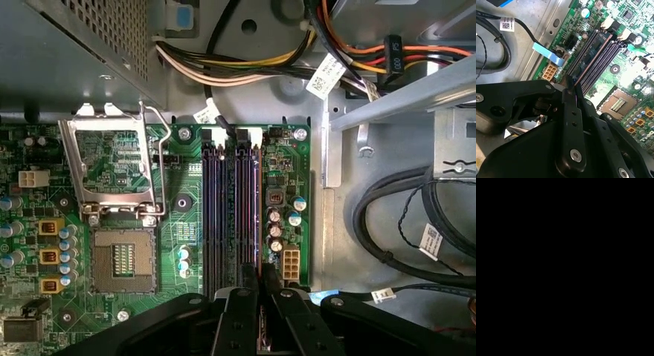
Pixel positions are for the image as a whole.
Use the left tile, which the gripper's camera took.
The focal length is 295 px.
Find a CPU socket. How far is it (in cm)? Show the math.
Position in the image: (123, 259)
Opposite edges: (123, 230), (124, 292)
Size in pixels = √((124 - 123)² + (292 - 230)²) = 62 px
True size ≈ 4.0 cm
Distance from the camera = focal length · true size / size in pixels = 295 · 4.0 / 62 = 19.0 cm
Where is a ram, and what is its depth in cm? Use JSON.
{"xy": [254, 215], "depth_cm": 17.2}
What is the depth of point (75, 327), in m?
0.188
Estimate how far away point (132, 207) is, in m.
0.179
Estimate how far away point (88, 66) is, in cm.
10.3
